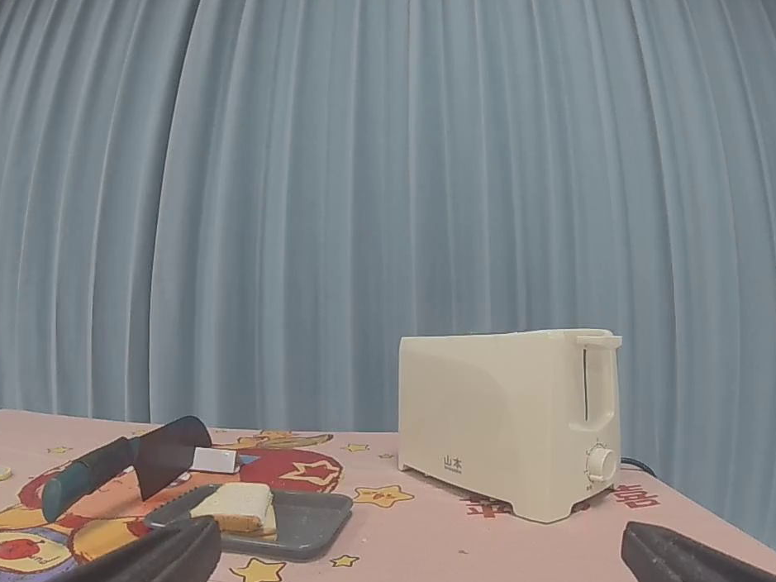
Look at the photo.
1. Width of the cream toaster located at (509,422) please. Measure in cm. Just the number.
15
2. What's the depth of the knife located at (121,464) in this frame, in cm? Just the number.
31
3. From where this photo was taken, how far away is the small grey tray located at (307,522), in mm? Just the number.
323
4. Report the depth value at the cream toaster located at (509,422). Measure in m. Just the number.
0.36
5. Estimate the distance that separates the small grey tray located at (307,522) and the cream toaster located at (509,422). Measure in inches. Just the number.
7
